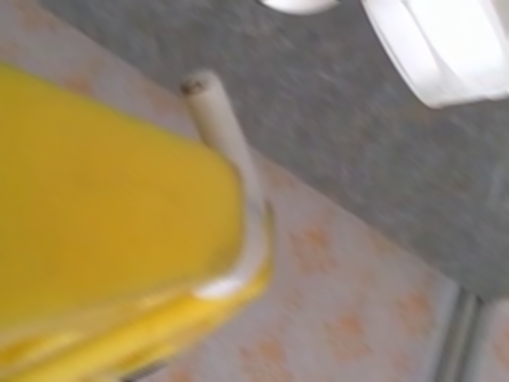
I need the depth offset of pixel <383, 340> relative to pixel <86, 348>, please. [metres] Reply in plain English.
0.69 meters farther.

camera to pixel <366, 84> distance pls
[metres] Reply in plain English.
About 0.56 meters.

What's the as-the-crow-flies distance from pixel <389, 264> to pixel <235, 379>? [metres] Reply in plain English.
It's about 0.21 meters.

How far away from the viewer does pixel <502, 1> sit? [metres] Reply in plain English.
The depth is 0.06 meters.

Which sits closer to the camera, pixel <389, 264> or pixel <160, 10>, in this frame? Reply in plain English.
Pixel <160, 10>, I think.

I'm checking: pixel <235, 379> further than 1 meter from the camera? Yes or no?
No

